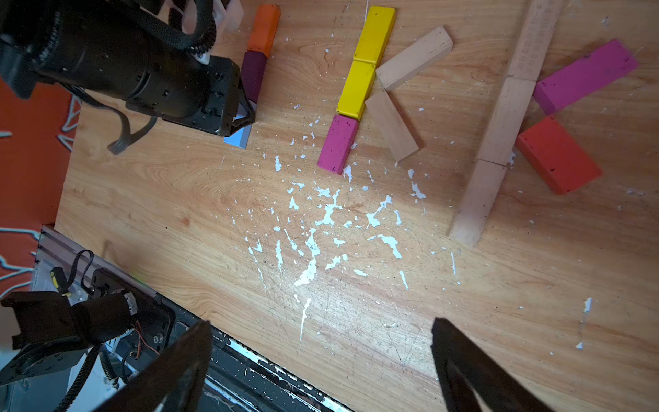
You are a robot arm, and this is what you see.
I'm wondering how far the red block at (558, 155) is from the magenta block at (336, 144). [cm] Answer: 20.2
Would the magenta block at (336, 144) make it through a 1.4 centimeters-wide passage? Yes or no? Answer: No.
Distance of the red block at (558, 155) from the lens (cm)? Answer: 20.0
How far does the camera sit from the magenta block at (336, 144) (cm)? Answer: 26.9
